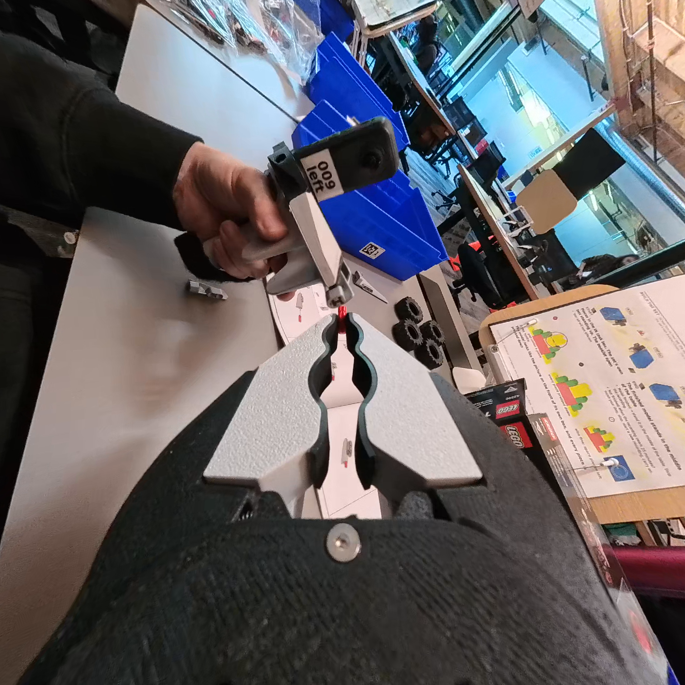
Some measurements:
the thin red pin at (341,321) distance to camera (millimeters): 136
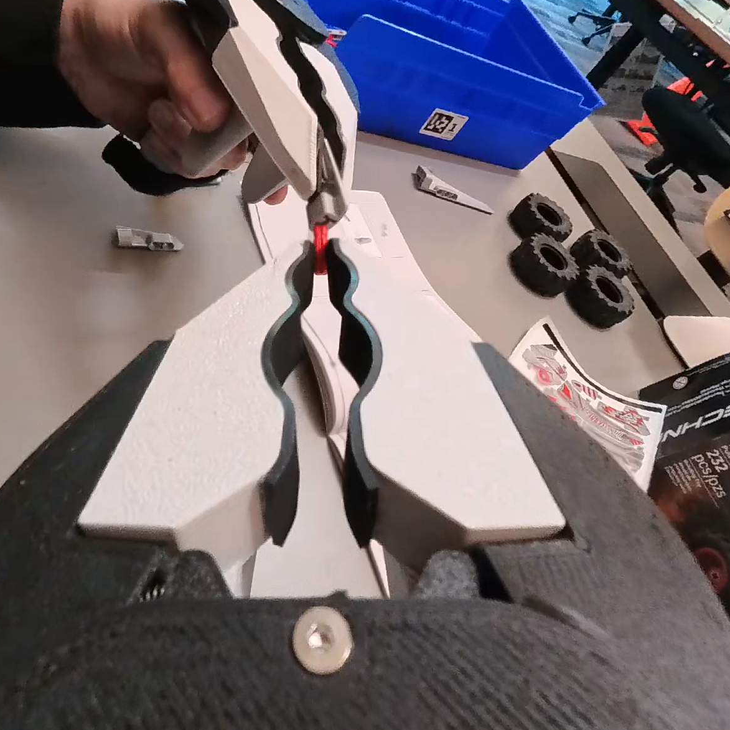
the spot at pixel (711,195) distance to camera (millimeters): 3198
